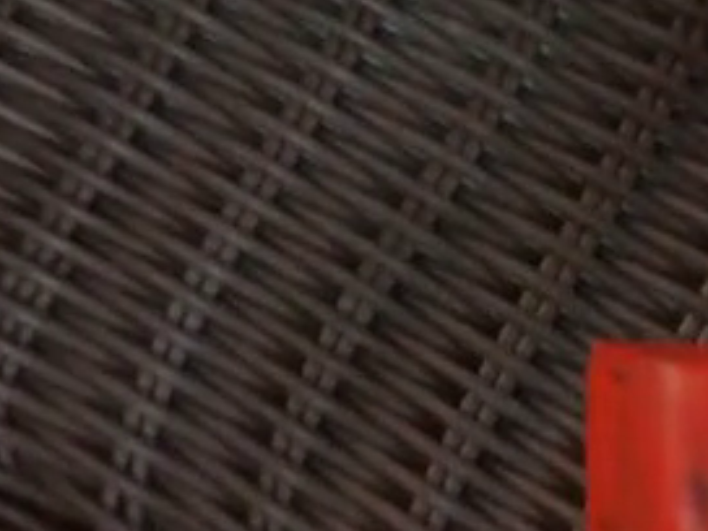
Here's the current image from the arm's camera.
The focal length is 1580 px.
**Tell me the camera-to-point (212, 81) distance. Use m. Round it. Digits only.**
0.23

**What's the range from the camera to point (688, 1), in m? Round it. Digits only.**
0.22

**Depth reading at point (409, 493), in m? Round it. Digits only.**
0.22

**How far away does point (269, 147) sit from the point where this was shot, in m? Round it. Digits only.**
0.23

